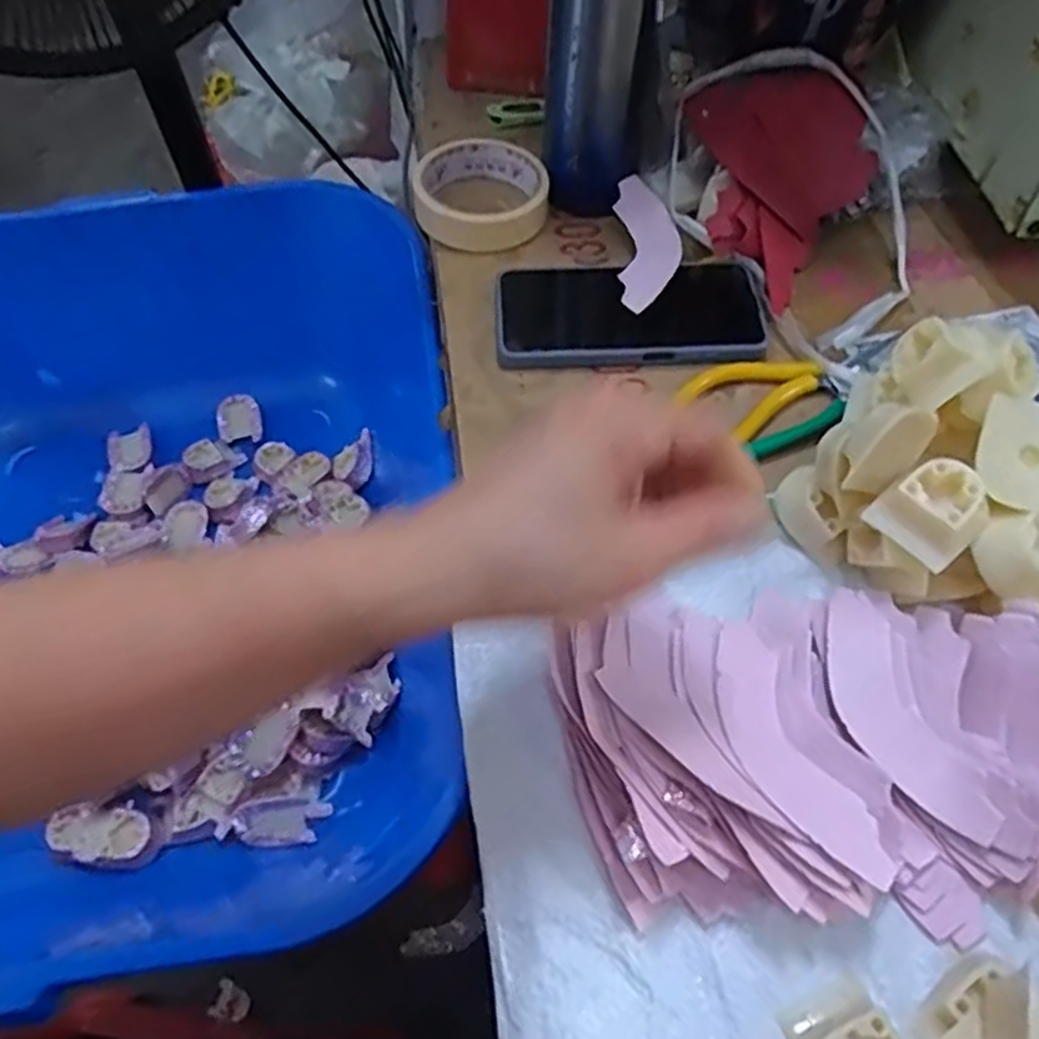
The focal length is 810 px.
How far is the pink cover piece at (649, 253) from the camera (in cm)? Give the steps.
Edges: (631, 175), (641, 312)
True span ≈ 9.0 cm
Span in the image = √((641 − 631)² + (312 − 175)²) = 137 px
Distance = focal length × true span / span in the image = 810 × 9.0 / 137 = 53.2 cm
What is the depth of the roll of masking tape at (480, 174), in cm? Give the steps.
Edges: (412, 192), (549, 192)
True span ≈ 9.6 cm
Span in the image = 549 − 412 = 137 px
Distance = focal length × true span / span in the image = 810 × 9.6 / 137 = 56.8 cm
